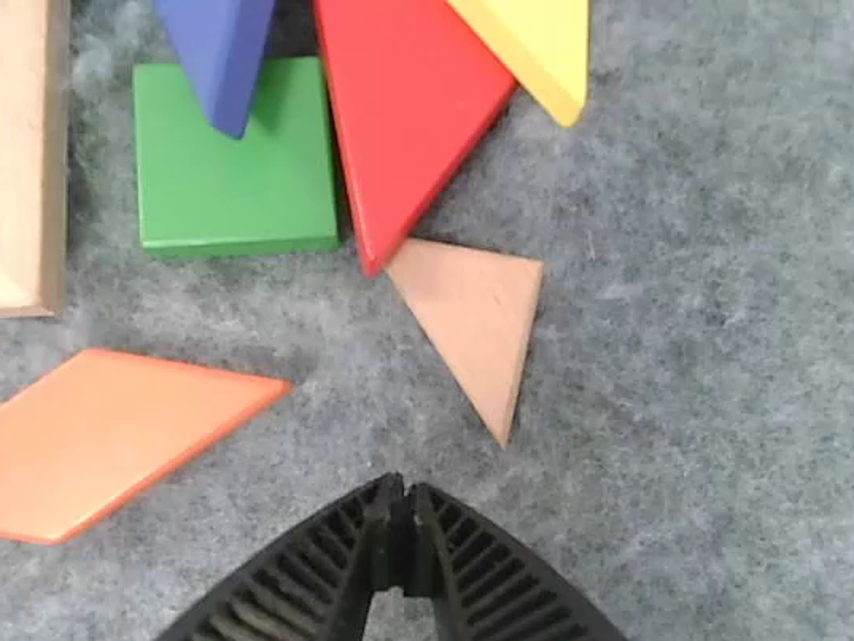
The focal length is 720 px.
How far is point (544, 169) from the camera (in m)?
0.133
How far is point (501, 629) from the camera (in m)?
0.092
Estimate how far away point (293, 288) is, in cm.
13.0
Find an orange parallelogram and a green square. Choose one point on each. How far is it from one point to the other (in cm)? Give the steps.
Orange parallelogram: at (85, 438), depth ≈ 12.2 cm
Green square: at (237, 159), depth ≈ 12.6 cm
Offset across the image ≈ 5.4 cm
Depth offset = 12.6 − 12.2 = 0.4 cm
Total distance = √(offset across the image² + depth offset²) = √(5.4² + 0.4²) = 5.4 cm
